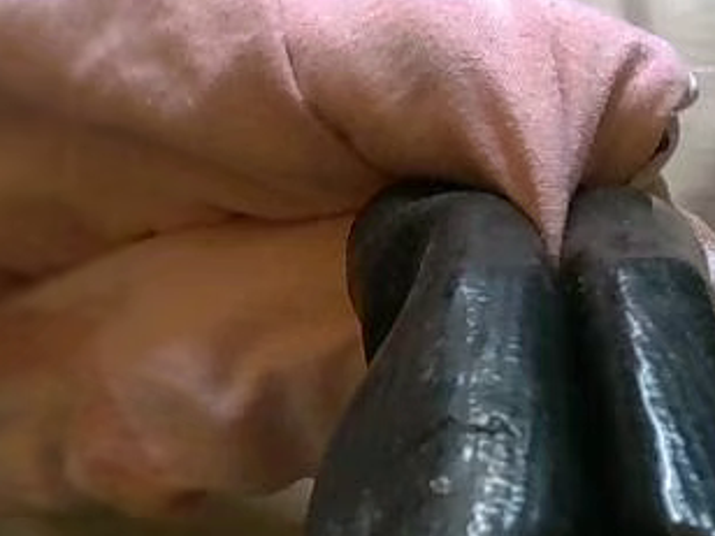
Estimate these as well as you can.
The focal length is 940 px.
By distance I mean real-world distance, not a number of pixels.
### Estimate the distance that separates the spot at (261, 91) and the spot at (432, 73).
2 cm

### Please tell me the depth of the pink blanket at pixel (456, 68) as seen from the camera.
9 cm

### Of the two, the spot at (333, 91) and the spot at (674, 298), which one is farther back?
the spot at (333, 91)

